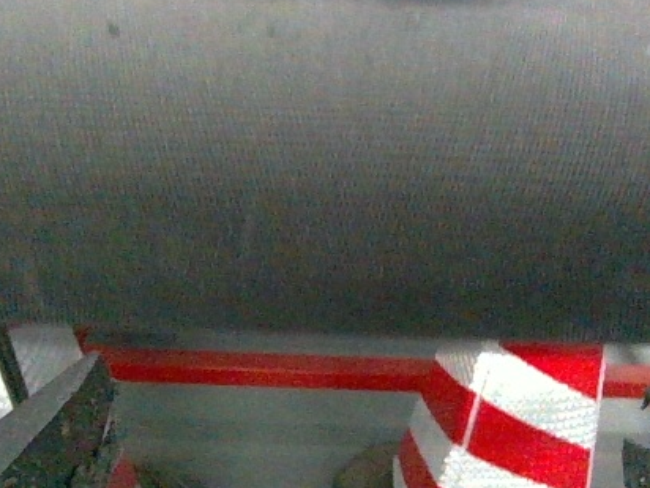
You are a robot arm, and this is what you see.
### which of point (136, 240) and point (453, 442) does the camera see from farther away
Return JSON.
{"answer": "point (453, 442)"}

### If you measured from the camera, would point (273, 153) or point (521, 452) be closer? Return JSON.
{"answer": "point (273, 153)"}

### Point (404, 35) further away than point (160, 95)? Return JSON.
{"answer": true}

### How far from the camera would you say point (193, 82) is, in centimetres? A rough figure will do. Return JSON.
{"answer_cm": 17}

### What is the direct line distance between point (453, 442) and point (404, 35), in centimetres? A rough figure will do. Return JSON.
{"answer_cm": 55}

### Report the point-to-point distance between point (273, 153) and point (521, 452). Report lengths in centimetres. A rough figure will do. Return JSON.
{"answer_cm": 58}

